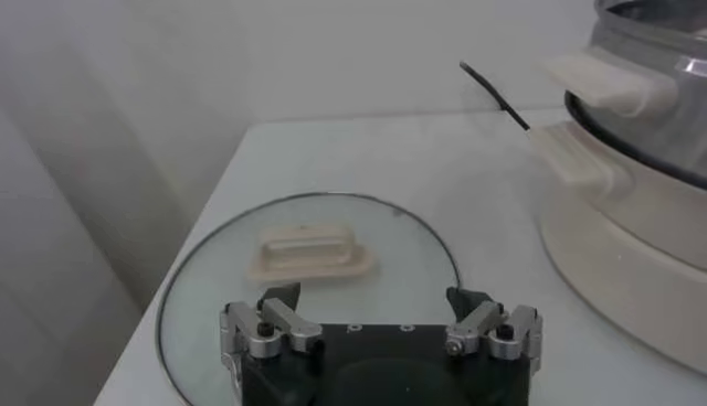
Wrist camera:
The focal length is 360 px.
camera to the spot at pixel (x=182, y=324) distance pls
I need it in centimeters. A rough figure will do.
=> ~32 cm
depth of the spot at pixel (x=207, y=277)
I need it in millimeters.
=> ~357 mm
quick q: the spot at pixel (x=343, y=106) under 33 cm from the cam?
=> No
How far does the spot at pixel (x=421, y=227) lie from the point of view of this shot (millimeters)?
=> ~402 mm
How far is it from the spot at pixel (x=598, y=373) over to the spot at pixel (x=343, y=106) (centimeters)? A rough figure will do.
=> ~50 cm
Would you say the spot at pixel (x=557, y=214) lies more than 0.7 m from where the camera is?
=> No
